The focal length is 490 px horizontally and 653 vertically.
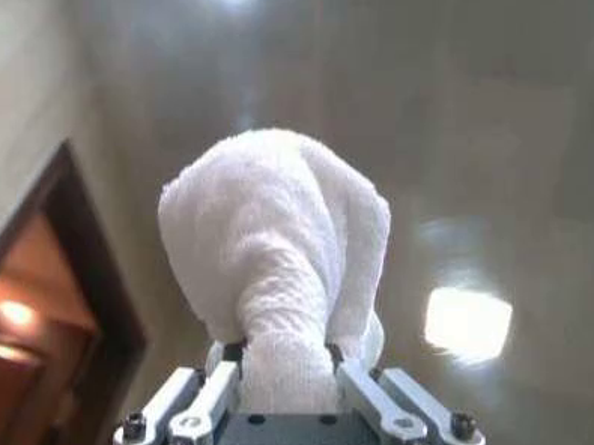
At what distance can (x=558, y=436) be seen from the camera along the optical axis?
5.940ft

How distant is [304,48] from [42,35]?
73.5 cm

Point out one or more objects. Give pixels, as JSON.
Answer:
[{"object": "towel", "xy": [277, 233]}, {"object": "mirror glass", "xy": [552, 56]}]

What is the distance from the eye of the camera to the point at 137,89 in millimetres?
1479

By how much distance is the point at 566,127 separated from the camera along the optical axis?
1139mm

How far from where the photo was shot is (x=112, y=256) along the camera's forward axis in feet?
5.595

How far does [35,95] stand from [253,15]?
641 mm

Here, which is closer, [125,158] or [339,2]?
[339,2]

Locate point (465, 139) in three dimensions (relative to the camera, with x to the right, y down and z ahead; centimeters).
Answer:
(40.9, -15.6, 123.6)

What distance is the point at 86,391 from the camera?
1803 millimetres

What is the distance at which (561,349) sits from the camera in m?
1.552

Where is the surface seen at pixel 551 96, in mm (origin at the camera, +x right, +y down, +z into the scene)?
(551, -207, 1109)

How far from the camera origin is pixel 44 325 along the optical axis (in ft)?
6.485

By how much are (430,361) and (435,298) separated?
0.903 ft

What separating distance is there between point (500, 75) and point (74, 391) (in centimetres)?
163.5

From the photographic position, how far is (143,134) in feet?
5.216

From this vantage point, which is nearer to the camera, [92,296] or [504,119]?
[504,119]
